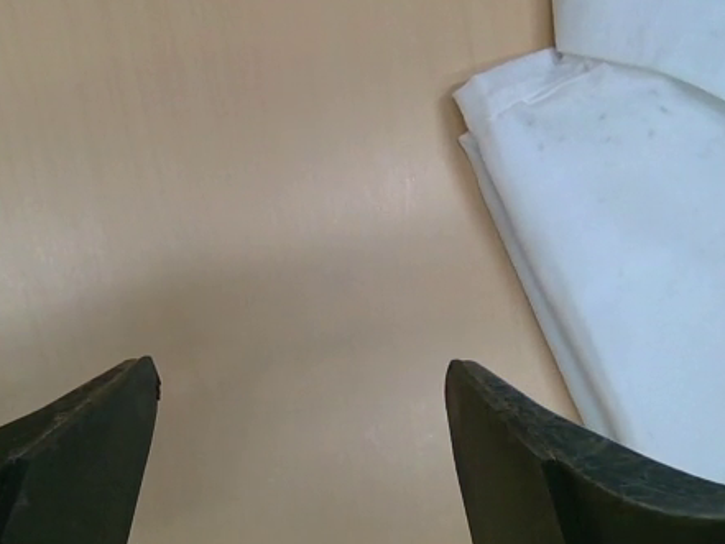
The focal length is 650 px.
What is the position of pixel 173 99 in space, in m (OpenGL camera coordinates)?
(-0.070, 0.064, -0.237)

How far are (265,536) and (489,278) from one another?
5.49 inches

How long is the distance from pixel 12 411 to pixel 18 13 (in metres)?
0.140

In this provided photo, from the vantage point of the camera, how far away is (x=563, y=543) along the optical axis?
0.080 meters

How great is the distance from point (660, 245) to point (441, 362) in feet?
0.345

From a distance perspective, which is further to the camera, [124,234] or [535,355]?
[535,355]

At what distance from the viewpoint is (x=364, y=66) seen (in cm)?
26.2

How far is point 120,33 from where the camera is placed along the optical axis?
0.762 feet

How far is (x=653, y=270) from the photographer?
0.911 feet

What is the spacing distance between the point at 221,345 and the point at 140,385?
10.3 cm

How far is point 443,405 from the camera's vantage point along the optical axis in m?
0.269

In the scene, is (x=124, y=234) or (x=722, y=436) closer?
(x=124, y=234)

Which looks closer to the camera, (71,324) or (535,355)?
(71,324)

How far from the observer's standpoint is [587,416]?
28.4 cm

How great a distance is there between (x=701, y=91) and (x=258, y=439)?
232 mm

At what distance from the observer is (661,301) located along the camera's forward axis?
279mm

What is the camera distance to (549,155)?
265 millimetres

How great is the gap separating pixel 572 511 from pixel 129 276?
0.624 ft

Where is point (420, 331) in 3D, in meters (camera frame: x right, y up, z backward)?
(0.023, -0.025, -0.266)

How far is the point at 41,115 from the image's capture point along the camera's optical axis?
0.223 m

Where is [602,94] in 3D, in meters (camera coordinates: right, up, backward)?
(0.097, 0.072, -0.270)
